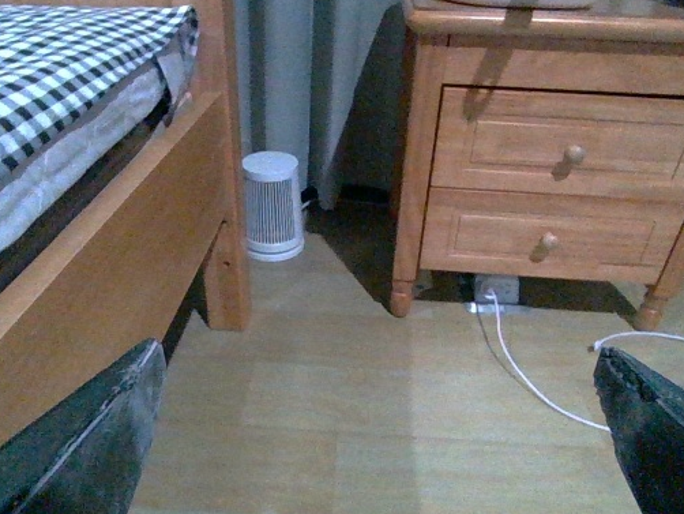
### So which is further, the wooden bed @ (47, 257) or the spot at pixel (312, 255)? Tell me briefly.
Farther: the spot at pixel (312, 255)

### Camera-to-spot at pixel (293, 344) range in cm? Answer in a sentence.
The spot at pixel (293, 344) sits about 88.3 cm away.

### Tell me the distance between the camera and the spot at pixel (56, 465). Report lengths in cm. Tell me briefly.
Approximately 6.9 cm.

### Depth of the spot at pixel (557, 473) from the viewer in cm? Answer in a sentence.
That's 69.0 cm.

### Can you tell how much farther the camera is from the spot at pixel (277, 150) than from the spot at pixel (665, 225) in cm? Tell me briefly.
33.3 cm, approximately.

